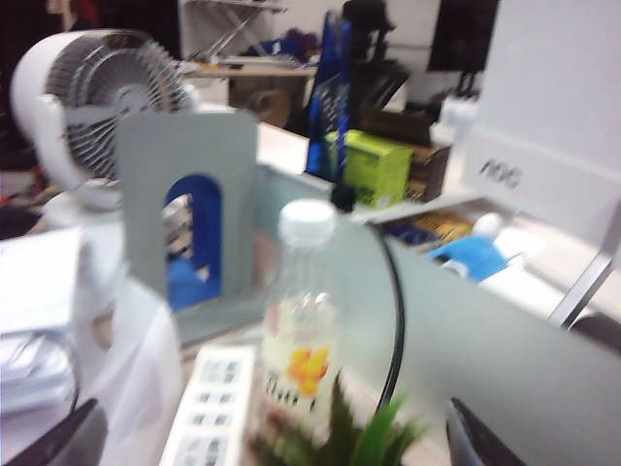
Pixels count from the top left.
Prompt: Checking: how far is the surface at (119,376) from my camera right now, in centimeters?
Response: Measured from the camera, the surface at (119,376) is 34.6 centimeters away.

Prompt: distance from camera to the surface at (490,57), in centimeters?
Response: The range from the camera to the surface at (490,57) is 52.9 centimeters.

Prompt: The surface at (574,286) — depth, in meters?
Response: The surface at (574,286) has a depth from the camera of 0.429 meters.

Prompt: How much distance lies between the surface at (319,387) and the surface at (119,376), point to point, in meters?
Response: The distance separating the surface at (319,387) and the surface at (119,376) is roughly 0.157 meters.

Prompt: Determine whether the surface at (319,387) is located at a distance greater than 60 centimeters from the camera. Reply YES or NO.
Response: NO

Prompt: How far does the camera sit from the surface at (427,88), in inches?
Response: The camera sees the surface at (427,88) at a depth of 175.0 inches.

